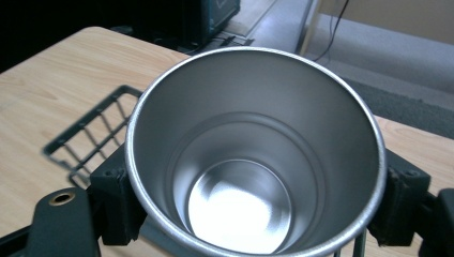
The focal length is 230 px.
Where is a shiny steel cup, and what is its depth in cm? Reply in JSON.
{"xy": [256, 162], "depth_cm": 13.3}
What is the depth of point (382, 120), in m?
0.35
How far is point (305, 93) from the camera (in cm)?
8.5
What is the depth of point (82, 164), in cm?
21.4
